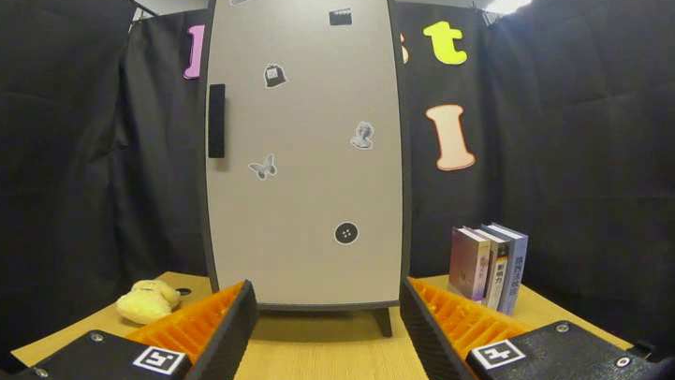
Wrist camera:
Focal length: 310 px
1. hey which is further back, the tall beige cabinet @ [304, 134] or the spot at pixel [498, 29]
the spot at pixel [498, 29]
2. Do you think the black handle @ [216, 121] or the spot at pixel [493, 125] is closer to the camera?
the black handle @ [216, 121]
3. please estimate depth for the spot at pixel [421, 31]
approximately 1147 mm
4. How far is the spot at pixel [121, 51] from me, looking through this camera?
approximately 1069 mm
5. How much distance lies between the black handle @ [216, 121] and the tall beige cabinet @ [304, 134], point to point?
approximately 153 mm
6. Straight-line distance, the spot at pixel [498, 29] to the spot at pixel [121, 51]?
approximately 1811 mm
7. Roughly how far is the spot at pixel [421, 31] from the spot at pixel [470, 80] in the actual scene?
approximately 334 mm
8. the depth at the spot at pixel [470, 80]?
approximately 1178 mm
